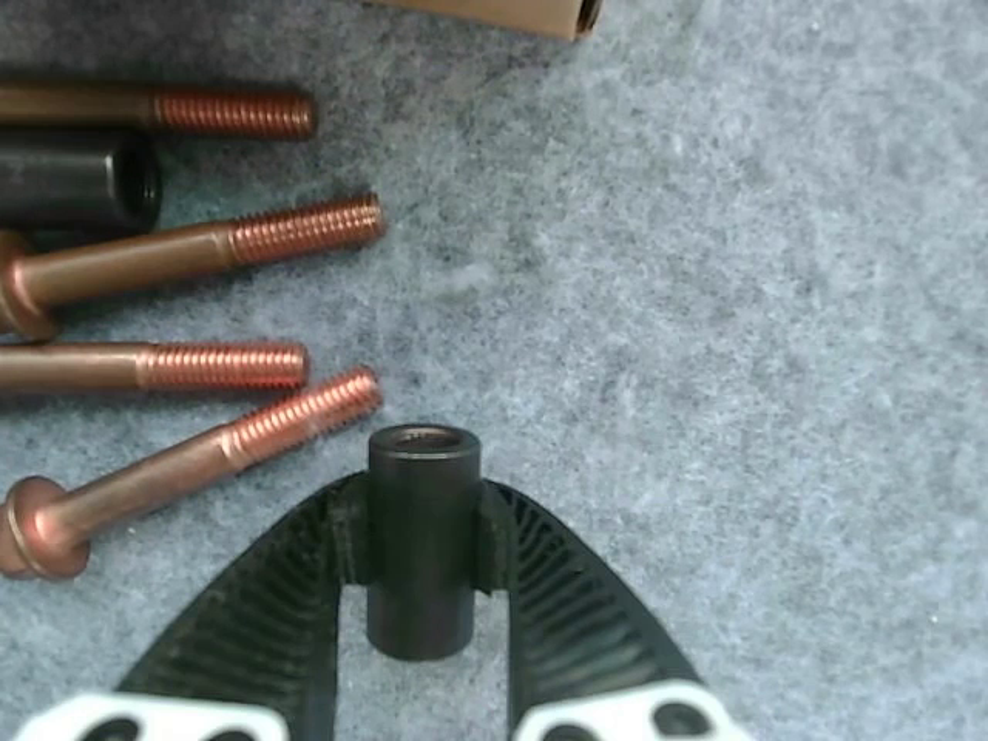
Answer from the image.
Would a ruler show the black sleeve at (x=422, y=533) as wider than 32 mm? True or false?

False.

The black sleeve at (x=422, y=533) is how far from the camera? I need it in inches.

Approximately 4.4 in.

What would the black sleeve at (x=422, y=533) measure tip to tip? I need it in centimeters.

Approximately 3.9 cm.

